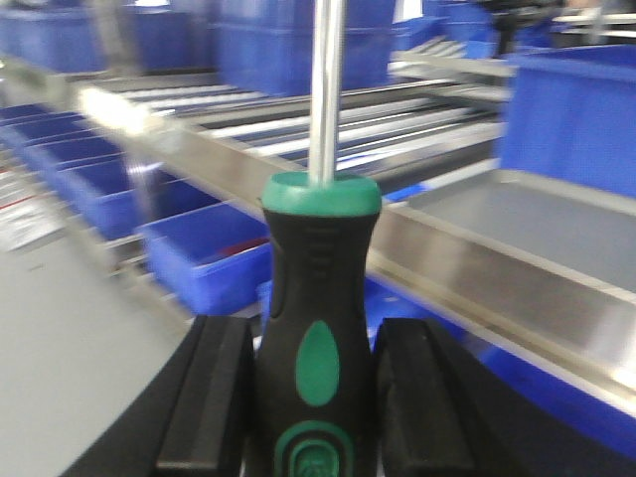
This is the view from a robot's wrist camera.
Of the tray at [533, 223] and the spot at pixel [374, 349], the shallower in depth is the spot at pixel [374, 349].
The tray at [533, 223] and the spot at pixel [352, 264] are 52.7 centimeters apart.
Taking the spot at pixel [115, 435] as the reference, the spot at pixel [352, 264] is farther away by 3.0 centimeters.
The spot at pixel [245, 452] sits 10.1 centimeters from the camera.
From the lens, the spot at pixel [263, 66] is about 100.8 centimeters away.
